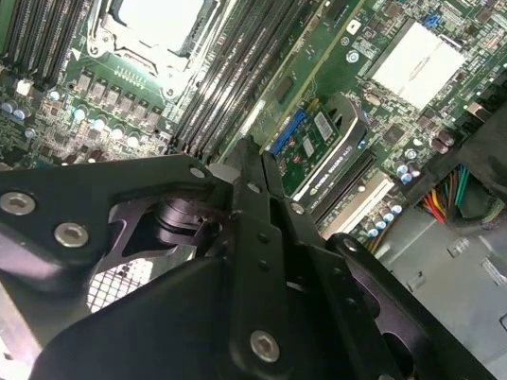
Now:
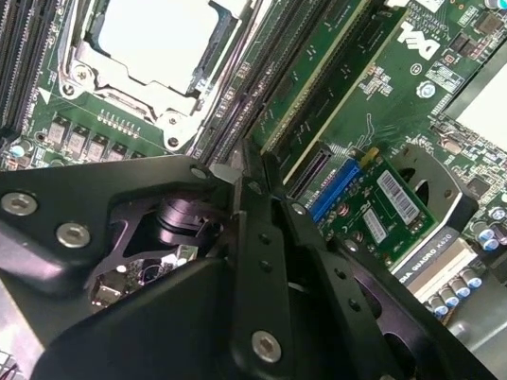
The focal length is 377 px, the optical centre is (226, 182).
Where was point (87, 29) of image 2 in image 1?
[110, 5]
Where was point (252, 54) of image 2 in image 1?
[227, 27]
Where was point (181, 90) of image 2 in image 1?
[176, 52]
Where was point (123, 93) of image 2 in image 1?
[134, 53]
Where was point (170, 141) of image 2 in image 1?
[168, 91]
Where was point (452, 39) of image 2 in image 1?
[369, 20]
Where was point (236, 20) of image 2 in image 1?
[216, 2]
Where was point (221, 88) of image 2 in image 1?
[206, 51]
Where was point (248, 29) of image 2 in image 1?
[224, 9]
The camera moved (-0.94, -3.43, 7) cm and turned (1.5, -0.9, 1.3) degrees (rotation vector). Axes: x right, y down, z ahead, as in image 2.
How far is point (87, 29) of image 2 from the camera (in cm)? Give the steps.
Same point in image 1: (110, 5)
Lens distortion: small
Corrected for the turn = (110, 5) rotated by (-1.5, 0.9, -1.3) degrees = (114, 20)
Disparity in x = 114 − 87 = 27 px
Pixels from centre = 114 − 226 = -112 px
Depth = (focal length × move right − pixels from centre × move ahead) ÷ disparity = (377 × (-0.94) − (-112) × 7) ÷ 27 = (-354.38 − (-784)) ÷ 27 = 429.62 ÷ 27 = 15.9 cm
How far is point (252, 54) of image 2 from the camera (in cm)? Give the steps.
Same point in image 1: (227, 27)
Lens distortion: small
Corrected for the turn = (227, 27) rotated by (-1.5, 0.9, -1.3) degrees = (230, 38)
Disparity in x = 230 − 252 = -22 px
Pixels from centre = 230 − 226 = 4 px
Depth = (focal length × move right − pixels from centre × move ahead) ÷ disparity = (377 × (-0.94) − 4 × 7) ÷ (-22) = (-354.38 − 28) ÷ (-22) = -382.38 ÷ (-22) = 17.4 cm
